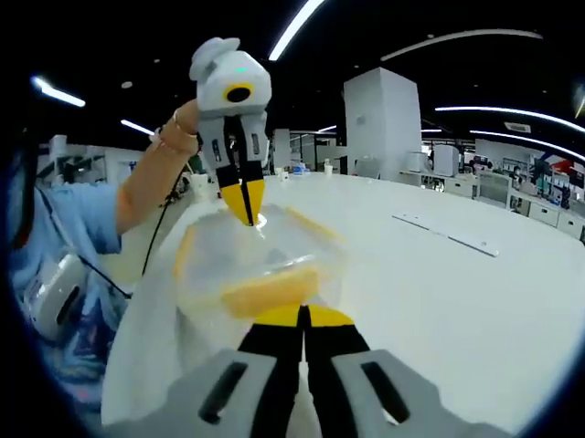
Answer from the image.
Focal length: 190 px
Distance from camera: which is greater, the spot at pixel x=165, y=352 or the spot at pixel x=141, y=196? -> The spot at pixel x=141, y=196
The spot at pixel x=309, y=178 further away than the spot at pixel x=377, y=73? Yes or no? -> No
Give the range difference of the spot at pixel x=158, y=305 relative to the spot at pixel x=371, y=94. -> -2.42 meters
